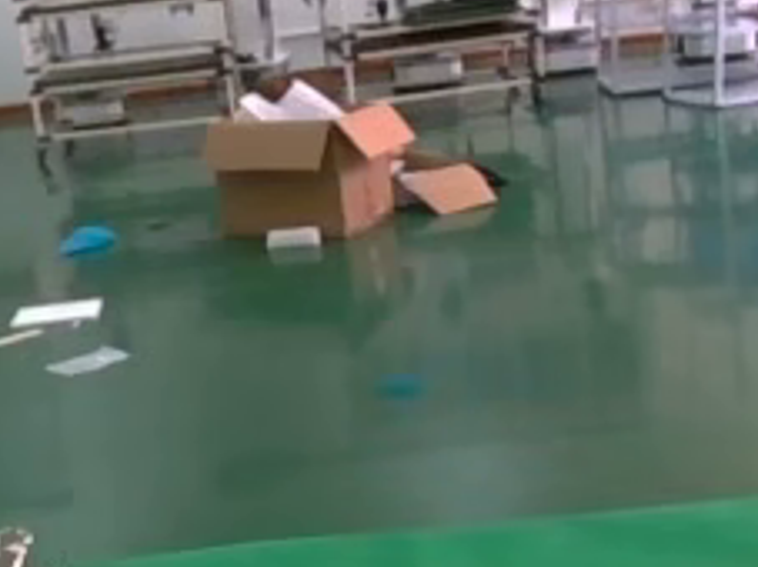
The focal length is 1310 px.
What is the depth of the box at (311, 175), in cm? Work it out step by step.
Real span ~ 58.2 cm
Edges: (218, 185), (388, 167)
Span in pixels = sqrt((388 - 218)**2 + (185 - 167)**2) = 171 px
Distance = focal length * real span / span in pixels = 1310 * 58.2 / 171 = 445.9 cm
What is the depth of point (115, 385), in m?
3.470
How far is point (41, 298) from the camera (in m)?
4.241
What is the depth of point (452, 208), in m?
4.785
